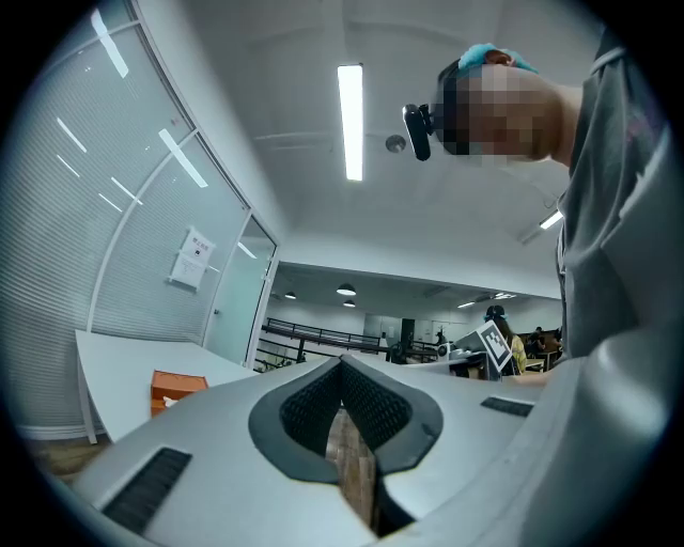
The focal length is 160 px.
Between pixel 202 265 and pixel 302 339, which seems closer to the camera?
pixel 202 265

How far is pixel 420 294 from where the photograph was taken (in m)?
4.87

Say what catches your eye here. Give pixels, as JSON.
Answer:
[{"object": "small orange box", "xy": [176, 388]}]

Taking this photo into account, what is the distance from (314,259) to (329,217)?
3.058 feet

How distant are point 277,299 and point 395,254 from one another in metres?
4.00

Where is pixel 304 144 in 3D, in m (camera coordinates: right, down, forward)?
(-0.579, -1.899, 2.001)

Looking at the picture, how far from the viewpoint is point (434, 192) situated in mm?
2635

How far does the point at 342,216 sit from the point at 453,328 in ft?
17.00

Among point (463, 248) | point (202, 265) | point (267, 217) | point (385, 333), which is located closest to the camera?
point (202, 265)

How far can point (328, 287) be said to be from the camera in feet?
16.20

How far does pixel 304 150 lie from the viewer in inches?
85.35

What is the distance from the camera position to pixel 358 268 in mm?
2621

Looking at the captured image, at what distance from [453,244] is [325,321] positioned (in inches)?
153.31

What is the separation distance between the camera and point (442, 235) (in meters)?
2.77

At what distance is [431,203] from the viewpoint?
9.447 ft

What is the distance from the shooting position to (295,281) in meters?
5.03

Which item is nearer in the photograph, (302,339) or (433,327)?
(302,339)

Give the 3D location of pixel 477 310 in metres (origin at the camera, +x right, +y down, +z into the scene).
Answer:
(5.018, 1.432, 4.949)
